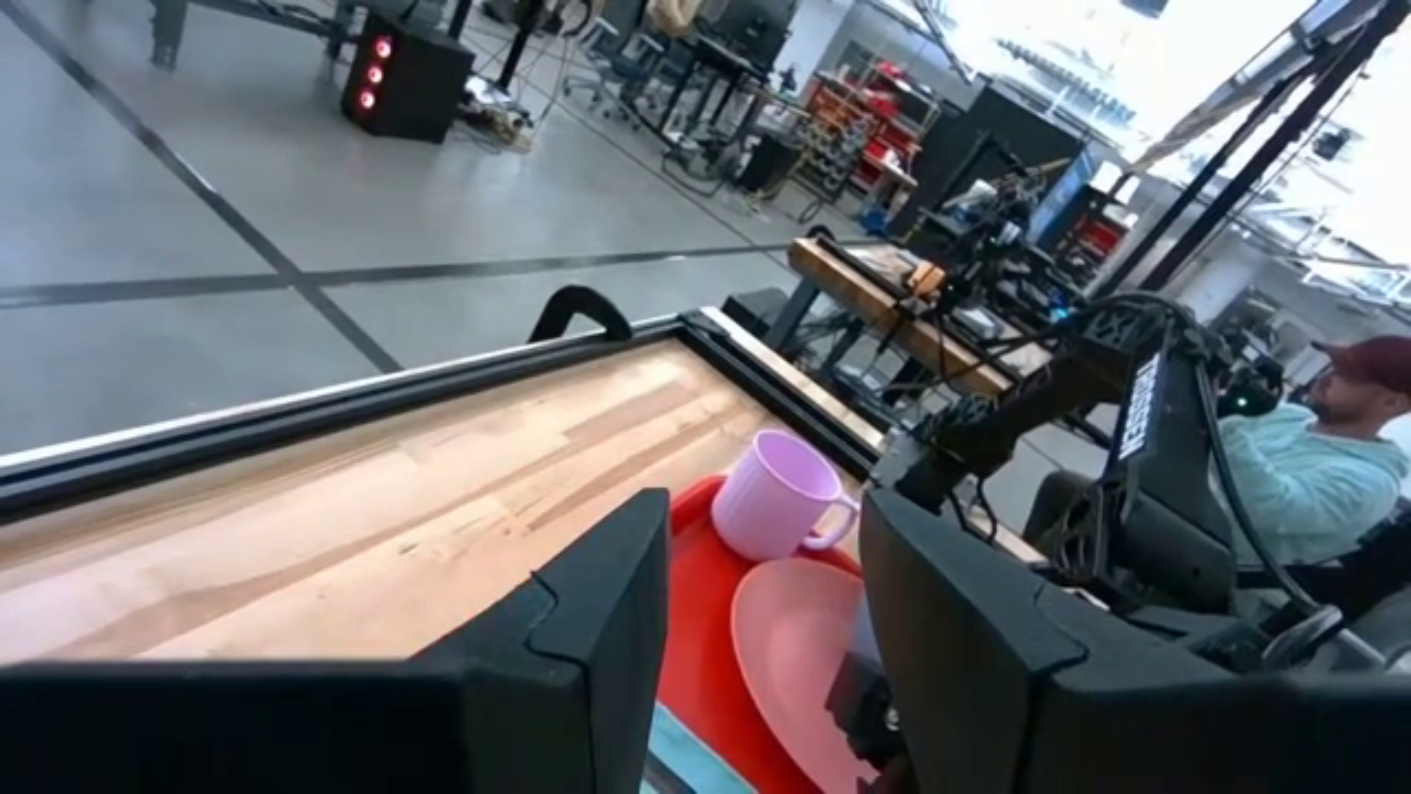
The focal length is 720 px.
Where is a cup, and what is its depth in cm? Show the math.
Pixel: (777, 495)
Edge pixels: (748, 559), (821, 456)
Span in pixels = sqrt((821 - 748)^2 + (559 - 456)^2) = 126 px
Actual span: about 10.9 cm
Distance = focal length * actual span / span in pixels = 720 * 10.9 / 126 = 62.3 cm
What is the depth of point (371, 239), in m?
2.501
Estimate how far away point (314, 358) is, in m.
1.855
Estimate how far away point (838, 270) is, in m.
1.783
